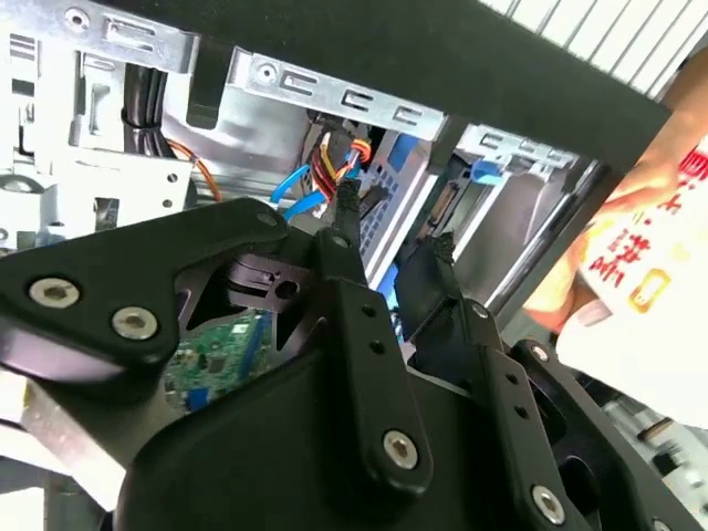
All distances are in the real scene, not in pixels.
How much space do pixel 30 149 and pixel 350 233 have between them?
0.095 metres

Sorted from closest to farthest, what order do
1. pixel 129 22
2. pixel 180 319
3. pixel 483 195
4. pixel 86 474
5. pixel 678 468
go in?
pixel 86 474 → pixel 180 319 → pixel 129 22 → pixel 483 195 → pixel 678 468

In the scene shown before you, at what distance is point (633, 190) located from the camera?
1.490ft

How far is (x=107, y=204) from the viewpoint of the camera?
0.146 meters

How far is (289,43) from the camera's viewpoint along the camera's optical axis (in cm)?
12.4

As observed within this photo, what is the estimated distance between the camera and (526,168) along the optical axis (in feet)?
0.736

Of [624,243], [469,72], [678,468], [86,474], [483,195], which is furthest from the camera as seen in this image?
[678,468]

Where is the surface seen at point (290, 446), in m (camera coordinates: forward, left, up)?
(0.064, 0.009, -0.027)

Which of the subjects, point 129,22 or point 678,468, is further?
point 678,468

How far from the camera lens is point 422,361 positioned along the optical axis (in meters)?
0.122

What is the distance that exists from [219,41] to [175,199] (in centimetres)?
5.8

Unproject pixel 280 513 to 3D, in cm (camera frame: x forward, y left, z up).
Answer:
(5.5, 0.9, -3.2)

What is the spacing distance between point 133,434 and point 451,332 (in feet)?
0.263

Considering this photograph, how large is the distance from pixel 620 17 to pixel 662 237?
380 mm

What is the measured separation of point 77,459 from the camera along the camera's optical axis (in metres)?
0.060

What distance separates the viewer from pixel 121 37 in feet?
0.363

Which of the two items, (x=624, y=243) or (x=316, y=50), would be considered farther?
(x=624, y=243)

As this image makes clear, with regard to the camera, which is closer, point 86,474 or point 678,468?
point 86,474

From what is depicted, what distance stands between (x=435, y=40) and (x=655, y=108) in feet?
0.457

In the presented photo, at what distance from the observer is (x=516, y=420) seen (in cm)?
8.1

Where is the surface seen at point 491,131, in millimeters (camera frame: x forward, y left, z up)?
(182, -58, 55)

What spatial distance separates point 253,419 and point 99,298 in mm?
30

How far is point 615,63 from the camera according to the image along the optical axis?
42.7 cm
